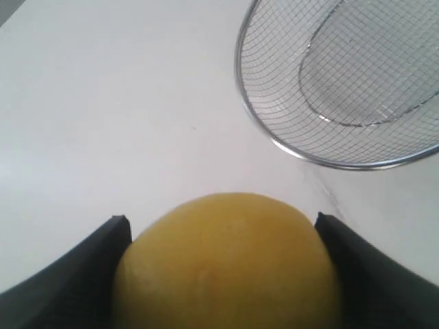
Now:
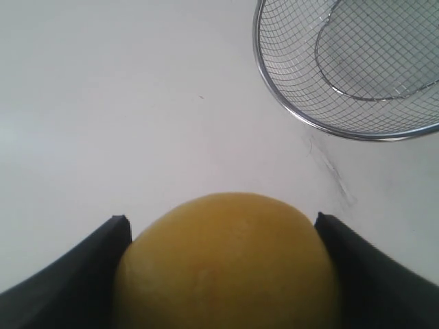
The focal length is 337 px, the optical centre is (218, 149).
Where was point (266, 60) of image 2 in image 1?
[250, 96]
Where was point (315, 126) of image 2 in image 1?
[305, 158]
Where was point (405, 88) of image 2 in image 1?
[392, 112]
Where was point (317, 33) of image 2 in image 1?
[299, 64]
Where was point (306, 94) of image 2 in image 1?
[294, 125]
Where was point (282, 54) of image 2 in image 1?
[266, 88]
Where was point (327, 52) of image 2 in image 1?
[310, 82]
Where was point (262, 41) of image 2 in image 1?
[245, 78]
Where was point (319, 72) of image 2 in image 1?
[304, 102]
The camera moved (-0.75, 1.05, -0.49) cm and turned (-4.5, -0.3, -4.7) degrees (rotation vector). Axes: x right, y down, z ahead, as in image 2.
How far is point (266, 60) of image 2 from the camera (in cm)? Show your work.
In image 1: (250, 96)
Lens distortion: small
With the camera's turn undone = (250, 96) rotated by (4.5, 0.3, 4.7) degrees = (258, 71)
Parallax in y = 71 - 60 = 11 px
Pixels from centre = 71 - 149 = -78 px
Depth = (focal length × move down - pixels from centre × move ahead) / parallax = (337 × 1.05 - (-78) × (-0.49)) / 11 = (353.85 - 38.22) / 11 = 315.63 / 11 = 28.7 cm
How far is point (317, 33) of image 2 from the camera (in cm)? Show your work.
In image 1: (299, 64)
Lens distortion: small
With the camera's turn undone = (299, 64) rotated by (4.5, 0.3, 4.7) degrees = (311, 42)
Parallax in y = 42 - 33 = 9 px, too small to triangulate
Depth by eye ≈ 33.1 cm
